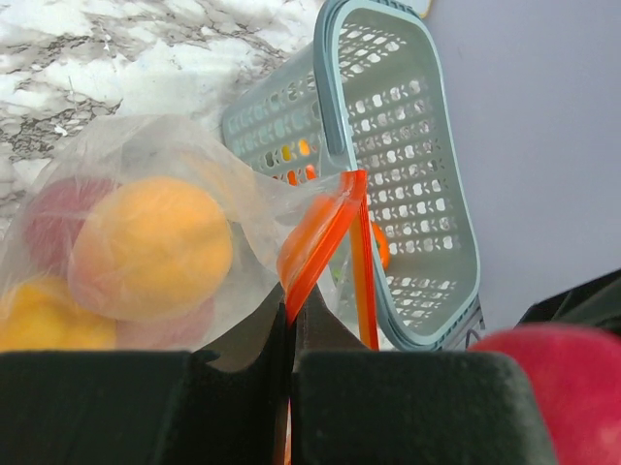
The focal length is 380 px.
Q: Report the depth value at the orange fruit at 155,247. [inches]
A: 7.6
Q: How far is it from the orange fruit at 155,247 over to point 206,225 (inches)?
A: 1.2
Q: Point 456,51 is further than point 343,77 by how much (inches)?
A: 11.5
